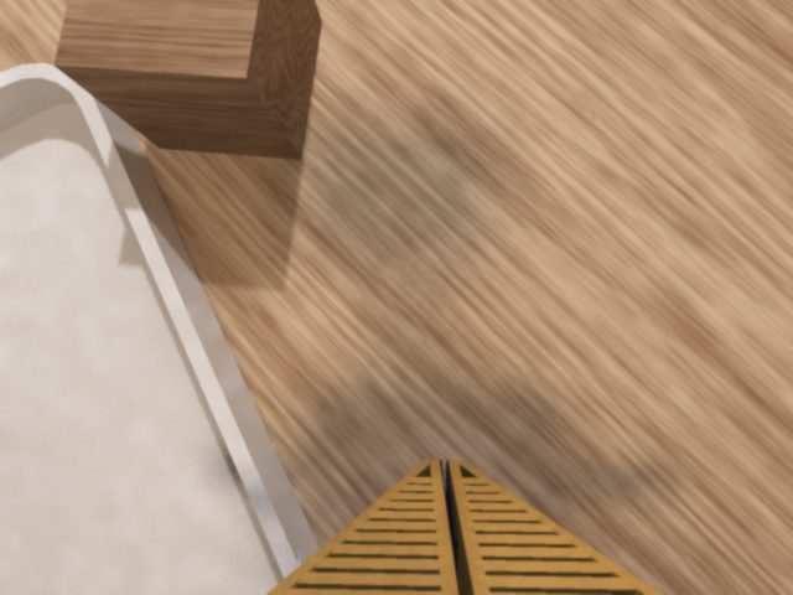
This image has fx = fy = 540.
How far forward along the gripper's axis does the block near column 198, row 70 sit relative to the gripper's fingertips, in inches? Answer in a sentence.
In the gripper's forward direction, the gap from the tips to the block near column 198, row 70 measures 0.4 in.
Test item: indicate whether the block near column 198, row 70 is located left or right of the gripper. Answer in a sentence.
Aligning the TCP with the block near column 198, row 70 requires a shift to the left.
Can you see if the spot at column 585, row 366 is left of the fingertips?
no
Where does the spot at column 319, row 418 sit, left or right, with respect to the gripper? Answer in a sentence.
Measured against the claw, the spot at column 319, row 418 lies left.
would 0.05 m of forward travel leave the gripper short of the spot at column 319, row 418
no
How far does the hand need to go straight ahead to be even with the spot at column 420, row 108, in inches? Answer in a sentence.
Counting only the direction the gripper points, the spot at column 420, row 108 is ahead of the jaw tips by 2.3 in.
